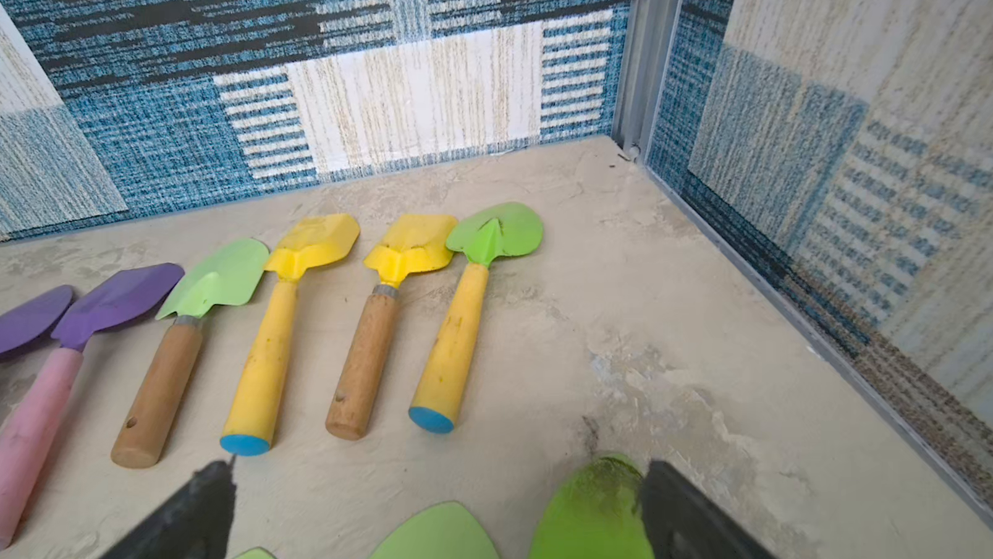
(1) If the jaws kept going straight ahead, would they pass within 1 inch of the yellow handle at [447, 368]?
Solution: nope
(2) Determine whether the green shovel at [220, 282] is positioned to the right of the gripper in the frame.
Solution: nope
(3) From this vantage point, how far off is the green shovel at [220, 282]? Roughly is fine.
Solution: about 12 inches
(4) Ignoring left-right and up-down, how far ahead of the fingers along the gripper's axis is the yellow handle at [447, 368]? Roughly is fine.
Solution: about 4 inches
